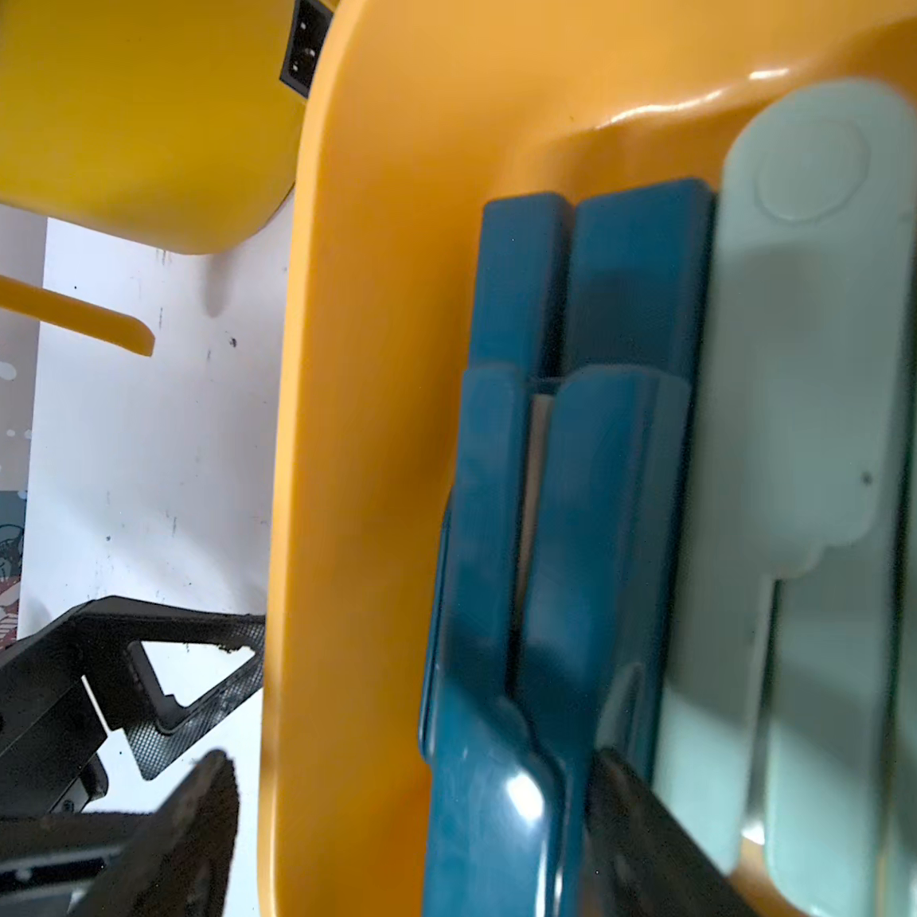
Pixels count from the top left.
fingertips to the yellow pot located at [119, 117] - 20.3 centimeters
